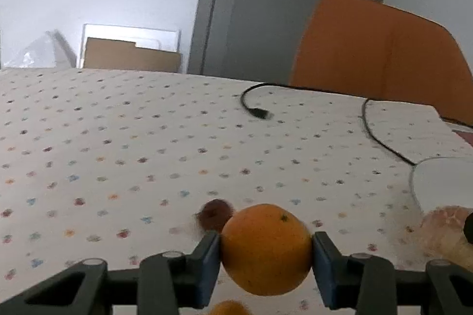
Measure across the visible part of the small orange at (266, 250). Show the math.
Physical size ≈ 3.9 cm
Opposite edges: (264, 204), (268, 295)
Size in the image = √((268 - 264)² + (295 - 204)²) = 91 px
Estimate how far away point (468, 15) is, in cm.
110.6
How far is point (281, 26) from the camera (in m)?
1.645
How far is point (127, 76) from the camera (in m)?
0.453
